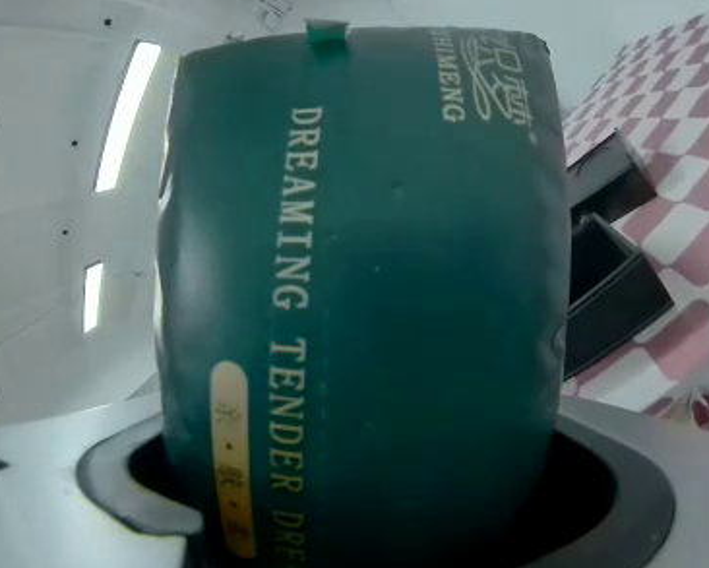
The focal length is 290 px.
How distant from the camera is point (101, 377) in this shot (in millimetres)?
3149

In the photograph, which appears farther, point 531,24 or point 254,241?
point 531,24

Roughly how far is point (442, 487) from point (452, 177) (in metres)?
0.084

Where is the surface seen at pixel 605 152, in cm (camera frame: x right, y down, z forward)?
(45.0, -22.1, 39.0)

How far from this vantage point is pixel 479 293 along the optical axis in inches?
2.73

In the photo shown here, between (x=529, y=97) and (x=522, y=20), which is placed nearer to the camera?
(x=529, y=97)

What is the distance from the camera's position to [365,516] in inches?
2.91

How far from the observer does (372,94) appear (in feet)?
0.227

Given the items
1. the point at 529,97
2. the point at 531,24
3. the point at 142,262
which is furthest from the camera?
the point at 142,262

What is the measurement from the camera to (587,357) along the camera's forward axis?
11.35 inches

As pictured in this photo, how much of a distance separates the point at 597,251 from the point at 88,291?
404.1 cm

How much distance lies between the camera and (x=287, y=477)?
0.074m

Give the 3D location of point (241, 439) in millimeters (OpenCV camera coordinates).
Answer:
(-31, 43, 74)

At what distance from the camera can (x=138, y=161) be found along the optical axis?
2429 millimetres

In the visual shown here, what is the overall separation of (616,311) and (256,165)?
1.178 feet

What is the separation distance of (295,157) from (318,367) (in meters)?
0.054

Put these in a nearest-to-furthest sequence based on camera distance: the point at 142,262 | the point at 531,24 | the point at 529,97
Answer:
1. the point at 529,97
2. the point at 531,24
3. the point at 142,262

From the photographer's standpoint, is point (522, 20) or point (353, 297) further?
point (522, 20)

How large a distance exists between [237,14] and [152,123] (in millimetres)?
1313

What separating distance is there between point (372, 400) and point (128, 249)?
419.6 cm

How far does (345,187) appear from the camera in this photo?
0.229 ft

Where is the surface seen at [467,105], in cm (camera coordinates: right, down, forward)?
(3.1, -4.8, 6.8)

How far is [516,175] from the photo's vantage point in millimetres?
68
